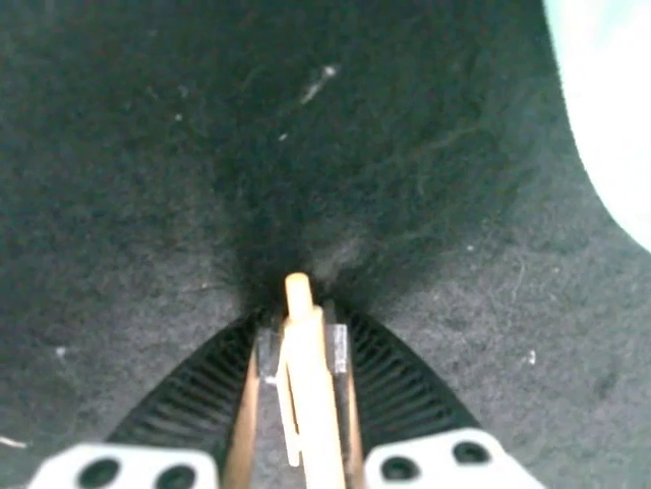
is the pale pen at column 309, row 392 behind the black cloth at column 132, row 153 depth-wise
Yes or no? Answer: yes
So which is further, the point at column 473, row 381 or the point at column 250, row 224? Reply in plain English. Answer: Of the two, the point at column 473, row 381 and the point at column 250, row 224, the farther is the point at column 473, row 381.
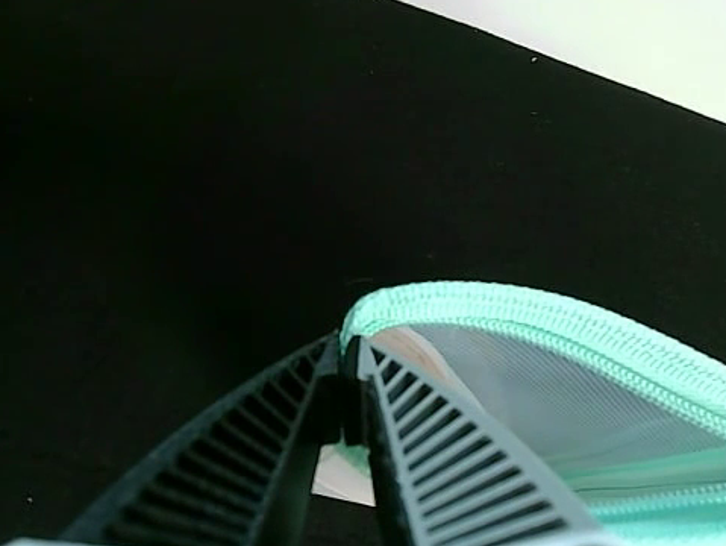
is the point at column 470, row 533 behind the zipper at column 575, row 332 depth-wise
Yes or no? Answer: no
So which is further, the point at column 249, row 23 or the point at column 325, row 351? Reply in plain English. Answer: Of the two, the point at column 249, row 23 and the point at column 325, row 351, the farther is the point at column 249, row 23.
